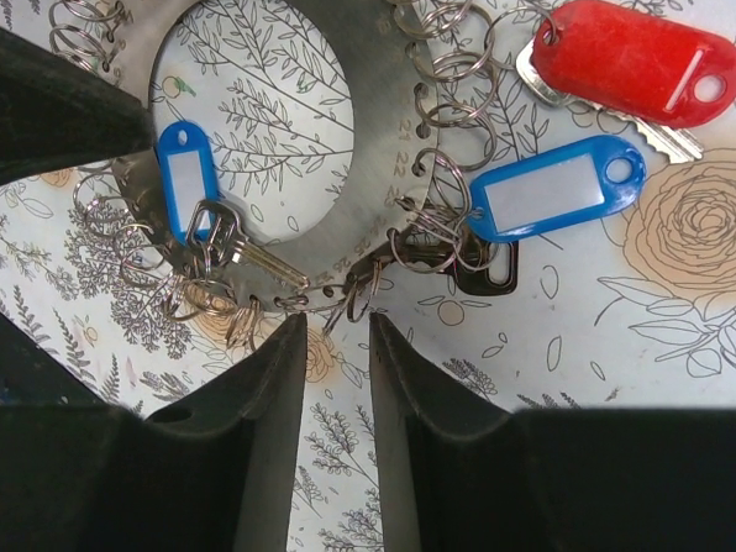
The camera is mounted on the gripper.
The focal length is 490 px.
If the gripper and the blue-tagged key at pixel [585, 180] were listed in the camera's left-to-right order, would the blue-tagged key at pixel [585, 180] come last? Yes.
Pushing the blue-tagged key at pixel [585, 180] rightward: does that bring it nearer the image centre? No.
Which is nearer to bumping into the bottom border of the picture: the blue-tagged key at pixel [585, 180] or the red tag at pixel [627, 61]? The blue-tagged key.
